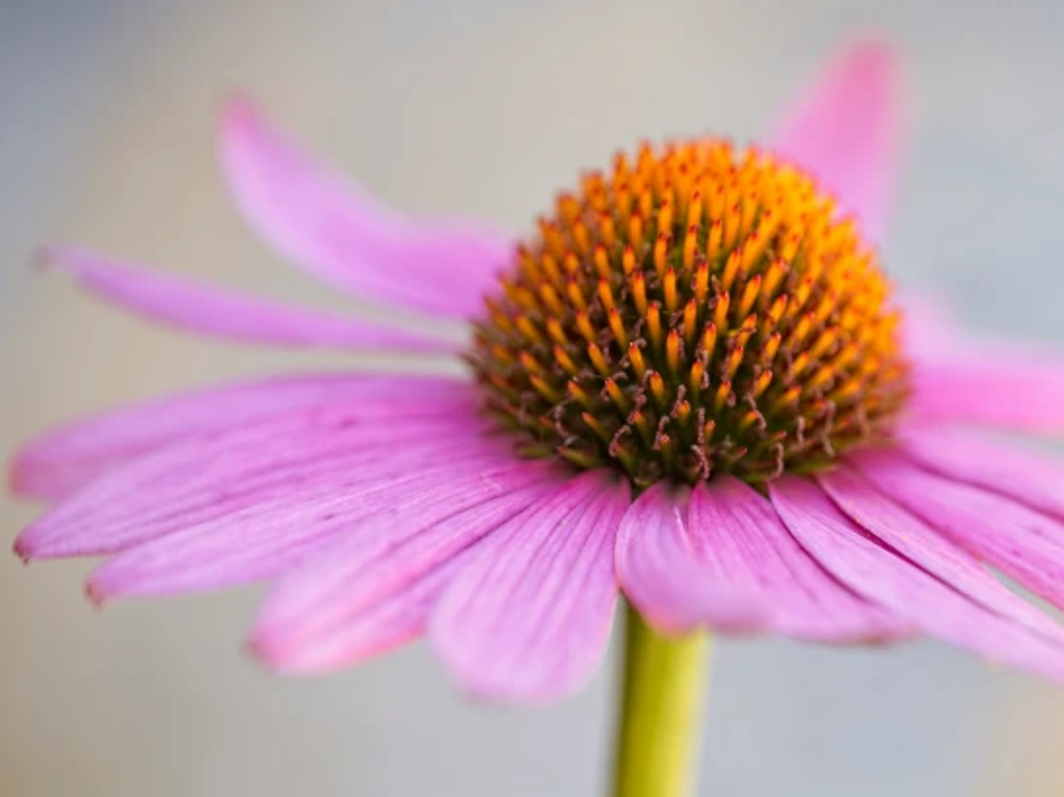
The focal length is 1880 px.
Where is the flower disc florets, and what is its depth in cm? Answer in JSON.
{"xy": [695, 323], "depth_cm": 13.8}
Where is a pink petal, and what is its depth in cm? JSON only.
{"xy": [246, 477], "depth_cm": 12.9}
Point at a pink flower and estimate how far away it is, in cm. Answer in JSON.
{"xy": [644, 432], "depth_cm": 13.3}
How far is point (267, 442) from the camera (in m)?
0.134
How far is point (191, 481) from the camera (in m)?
0.128
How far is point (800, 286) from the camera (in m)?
0.143
